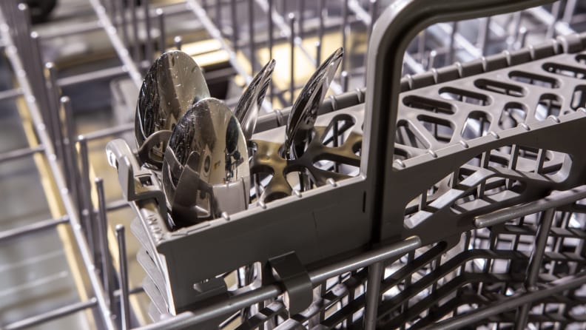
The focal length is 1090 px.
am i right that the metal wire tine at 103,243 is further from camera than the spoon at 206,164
Yes.

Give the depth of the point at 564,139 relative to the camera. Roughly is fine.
57 centimetres.

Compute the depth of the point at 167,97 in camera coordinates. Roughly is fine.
57 centimetres.

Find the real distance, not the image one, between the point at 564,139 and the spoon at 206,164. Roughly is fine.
19 centimetres.

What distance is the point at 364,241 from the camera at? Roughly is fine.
54 centimetres.

